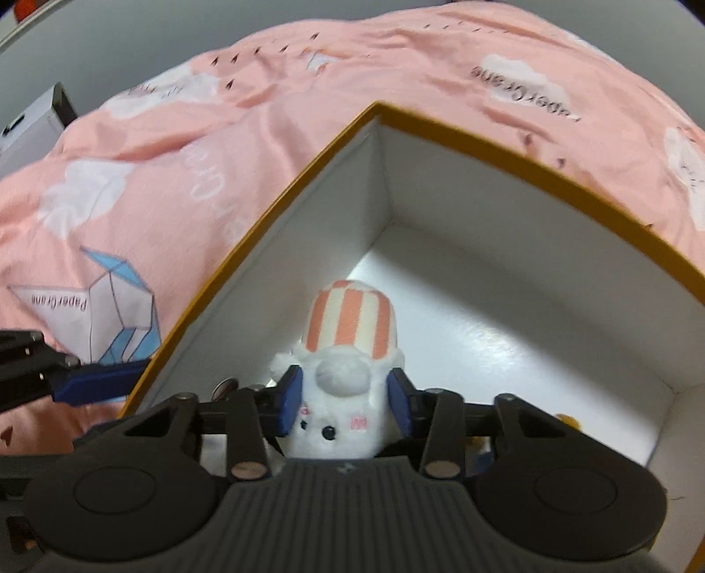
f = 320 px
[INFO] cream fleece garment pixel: not in this picture
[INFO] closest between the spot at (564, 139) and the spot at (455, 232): the spot at (455, 232)
